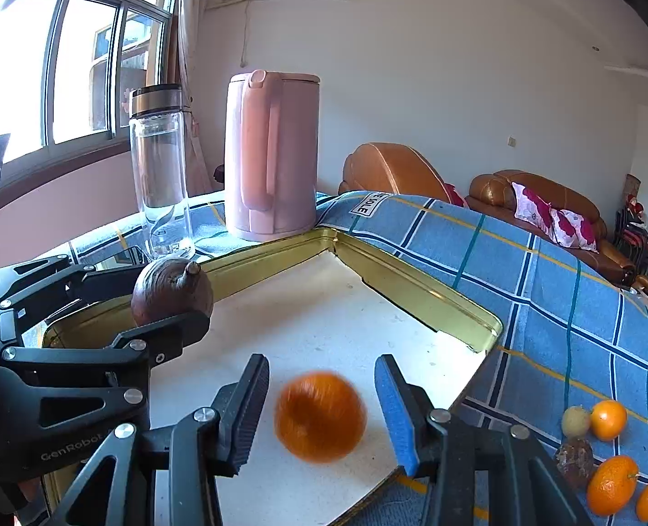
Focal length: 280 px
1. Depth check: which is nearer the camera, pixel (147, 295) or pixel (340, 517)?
pixel (340, 517)
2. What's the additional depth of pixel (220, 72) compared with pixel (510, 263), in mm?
1607
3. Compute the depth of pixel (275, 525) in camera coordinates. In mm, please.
87
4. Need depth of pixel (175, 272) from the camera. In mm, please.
134
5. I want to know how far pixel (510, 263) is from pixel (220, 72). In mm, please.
2566
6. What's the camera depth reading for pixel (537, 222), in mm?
1749
